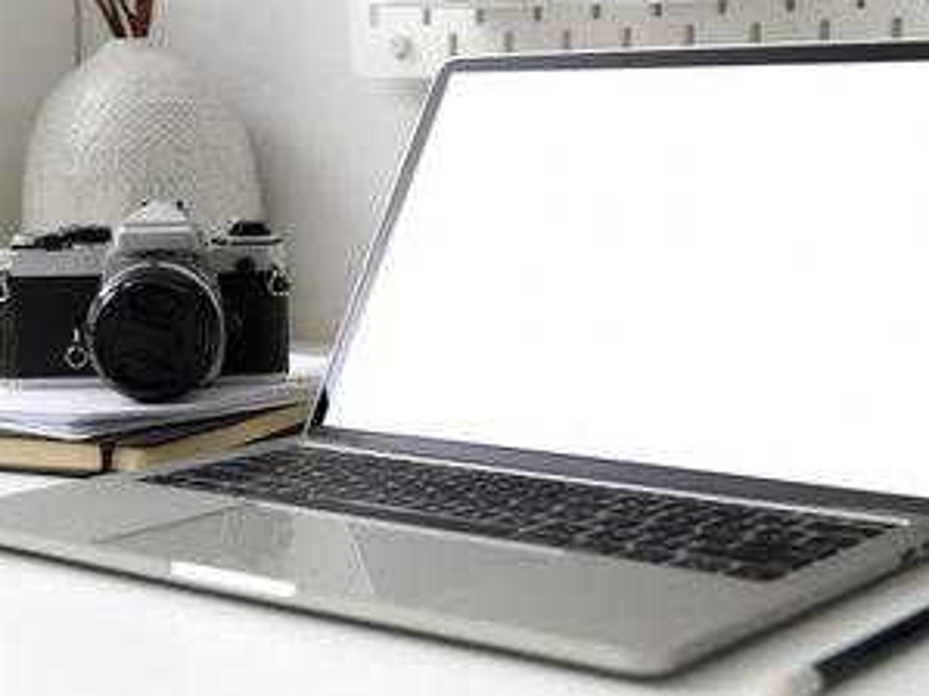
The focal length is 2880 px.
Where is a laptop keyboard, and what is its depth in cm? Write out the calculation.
Location: (532, 511)
Edge pixels: (141, 480), (880, 529)
Apparent size = √((880 − 141)² + (529 − 480)²) = 741 px
True size ≈ 25.9 cm
Distance from the camera = focal length × true size / apparent size = 2880 × 25.9 / 741 = 100.7 cm
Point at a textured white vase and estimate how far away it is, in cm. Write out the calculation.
Location: (138, 144)
Edge pixels: (29, 147), (250, 144)
Apparent size = √((250 − 29)² + (147 − 144)²) = 221 px
True size ≈ 11.8 cm
Distance from the camera = focal length × true size / apparent size = 2880 × 11.8 / 221 = 153.8 cm
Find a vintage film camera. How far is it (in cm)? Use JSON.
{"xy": [144, 302], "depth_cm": 116.3}
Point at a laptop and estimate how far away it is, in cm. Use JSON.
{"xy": [626, 358], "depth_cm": 110.0}
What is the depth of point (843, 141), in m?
1.08
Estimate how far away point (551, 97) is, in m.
1.18
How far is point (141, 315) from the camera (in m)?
1.16
